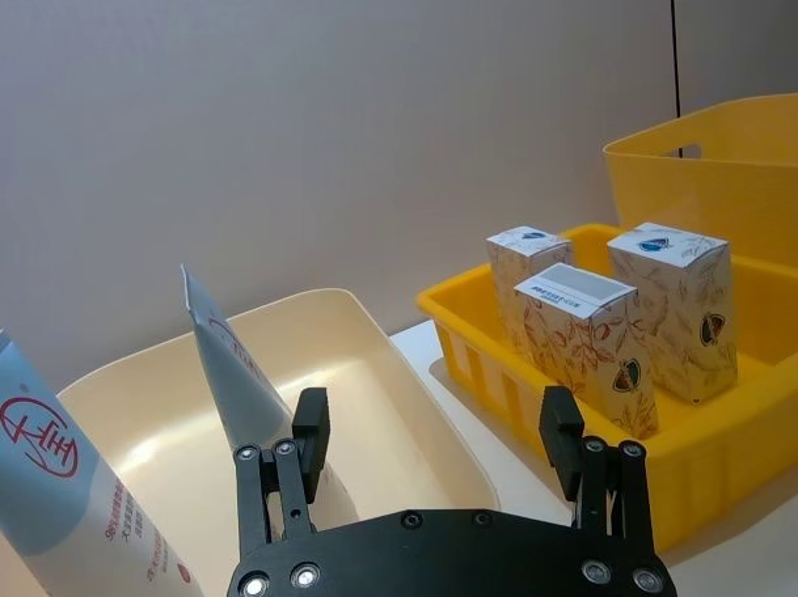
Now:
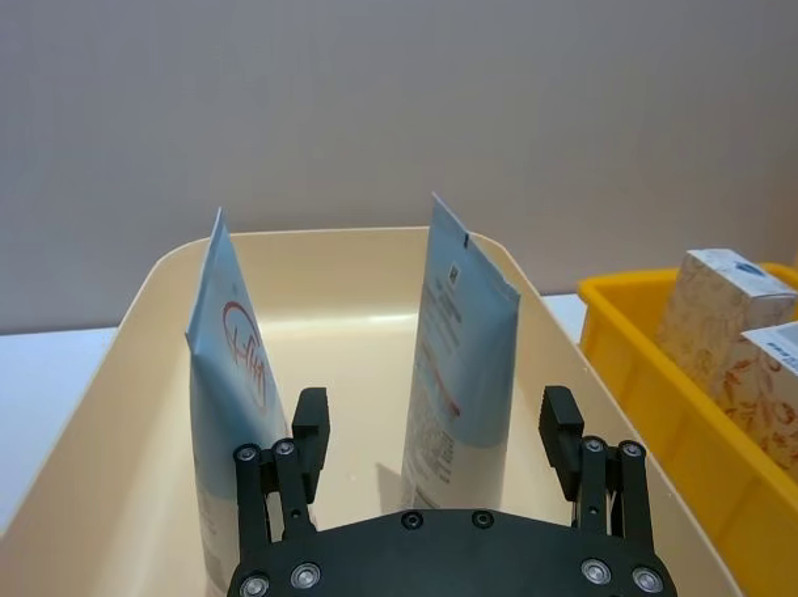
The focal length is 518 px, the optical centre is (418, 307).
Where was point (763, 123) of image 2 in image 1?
[543, 118]
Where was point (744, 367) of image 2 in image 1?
[528, 314]
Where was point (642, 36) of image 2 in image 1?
[402, 86]
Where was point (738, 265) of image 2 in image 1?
[525, 235]
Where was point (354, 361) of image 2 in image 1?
hidden
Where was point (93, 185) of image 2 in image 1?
out of view
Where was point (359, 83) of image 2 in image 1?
[178, 199]
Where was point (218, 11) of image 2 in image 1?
[35, 182]
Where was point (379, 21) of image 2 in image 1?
[175, 147]
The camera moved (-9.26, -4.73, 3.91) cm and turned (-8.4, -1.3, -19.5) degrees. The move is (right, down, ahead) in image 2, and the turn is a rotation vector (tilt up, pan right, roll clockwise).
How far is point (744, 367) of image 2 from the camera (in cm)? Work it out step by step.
In image 1: (528, 314)
Lens distortion: small
With the camera's turn undone = (528, 314) rotated by (8.4, 1.3, 19.5) degrees = (545, 278)
Disparity in x = 545 - 744 = -199 px
Pixels from centre = 545 - 418 = 127 px
Depth = (focal length * move right - pixels from centre * move ahead) / disparity = (518 * (-9.26) - 127 * 3.91) / (-199) = (-4796.68 - 496.57) / (-199) = -5293.25 / (-199) = 26.6 cm
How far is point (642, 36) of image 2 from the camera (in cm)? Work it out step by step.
In image 1: (402, 86)
Lens distortion: small
With the camera's turn undone = (402, 86) rotated by (8.4, 1.3, 19.5) degrees = (507, 1)
Disparity in x = 507 - 642 = -135 px
Pixels from centre = 507 - 418 = 89 px
Depth = (focal length * move right - pixels from centre * move ahead) / disparity = (518 * (-9.26) - 89 * 3.91) / (-135) = (-4796.68 - 347.99) / (-135) = -5144.67 / (-135) = 38.1 cm
